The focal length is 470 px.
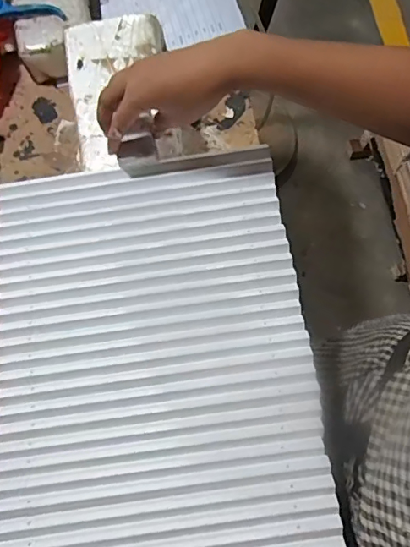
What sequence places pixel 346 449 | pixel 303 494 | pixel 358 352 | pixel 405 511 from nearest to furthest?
1. pixel 405 511
2. pixel 303 494
3. pixel 346 449
4. pixel 358 352

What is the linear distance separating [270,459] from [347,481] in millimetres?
77

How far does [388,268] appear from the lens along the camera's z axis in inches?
52.66

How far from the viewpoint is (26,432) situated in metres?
0.428

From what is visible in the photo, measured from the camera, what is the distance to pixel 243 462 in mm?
417

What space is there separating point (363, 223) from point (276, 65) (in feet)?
3.583

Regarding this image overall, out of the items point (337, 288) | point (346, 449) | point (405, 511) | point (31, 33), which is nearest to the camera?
point (405, 511)

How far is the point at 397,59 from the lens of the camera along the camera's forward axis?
1.252ft

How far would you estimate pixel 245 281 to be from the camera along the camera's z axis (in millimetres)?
468

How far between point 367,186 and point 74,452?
3.994ft

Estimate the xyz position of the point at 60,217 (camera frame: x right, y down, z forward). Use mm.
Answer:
(-150, -58, 493)

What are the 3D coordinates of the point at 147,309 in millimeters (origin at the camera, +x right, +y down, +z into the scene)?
(-56, 35, 462)

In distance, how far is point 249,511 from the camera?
1.324 feet

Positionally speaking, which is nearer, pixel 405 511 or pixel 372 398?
pixel 405 511

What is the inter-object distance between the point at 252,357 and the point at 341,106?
242 mm

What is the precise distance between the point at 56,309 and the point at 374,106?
1.142 ft

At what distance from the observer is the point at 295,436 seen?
0.421 m

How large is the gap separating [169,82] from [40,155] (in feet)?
0.954

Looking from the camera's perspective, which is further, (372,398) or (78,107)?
(78,107)

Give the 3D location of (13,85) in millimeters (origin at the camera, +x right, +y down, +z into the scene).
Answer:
(-268, -264, 666)

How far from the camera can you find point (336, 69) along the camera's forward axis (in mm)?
390

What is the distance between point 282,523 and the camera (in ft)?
1.310
